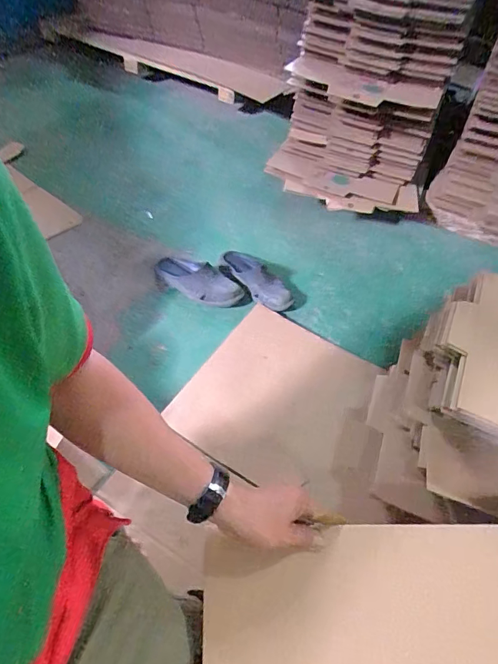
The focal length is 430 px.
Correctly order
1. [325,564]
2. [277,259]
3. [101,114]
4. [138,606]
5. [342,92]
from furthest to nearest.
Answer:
[101,114], [277,259], [342,92], [325,564], [138,606]

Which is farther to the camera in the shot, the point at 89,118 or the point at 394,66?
the point at 89,118

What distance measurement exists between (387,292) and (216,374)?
0.580m

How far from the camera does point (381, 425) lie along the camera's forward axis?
0.839 meters

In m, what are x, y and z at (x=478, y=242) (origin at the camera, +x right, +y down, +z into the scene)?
(0.786, -0.305, 1.465)

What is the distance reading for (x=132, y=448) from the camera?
0.425 meters

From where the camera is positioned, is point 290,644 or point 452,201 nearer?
point 290,644

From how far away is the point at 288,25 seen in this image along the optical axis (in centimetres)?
126.3

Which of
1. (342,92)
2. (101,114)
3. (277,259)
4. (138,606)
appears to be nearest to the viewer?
(138,606)

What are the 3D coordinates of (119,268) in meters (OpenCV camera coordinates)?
(-0.349, -0.172, 1.157)

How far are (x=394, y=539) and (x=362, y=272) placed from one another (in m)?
0.898

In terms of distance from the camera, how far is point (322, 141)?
51.68 inches

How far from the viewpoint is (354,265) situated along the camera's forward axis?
1284 millimetres

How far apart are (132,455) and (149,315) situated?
700 mm

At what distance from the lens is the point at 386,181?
1394 millimetres

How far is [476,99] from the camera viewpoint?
3.834 feet

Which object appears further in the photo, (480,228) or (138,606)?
(480,228)

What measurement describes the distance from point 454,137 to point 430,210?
0.242m

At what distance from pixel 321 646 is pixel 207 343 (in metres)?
0.694

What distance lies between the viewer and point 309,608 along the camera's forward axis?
1.471 feet

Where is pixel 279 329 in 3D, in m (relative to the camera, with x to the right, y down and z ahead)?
(0.077, -0.007, 1.087)

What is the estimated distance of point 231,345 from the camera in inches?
40.73

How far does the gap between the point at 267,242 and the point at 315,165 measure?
0.327 meters
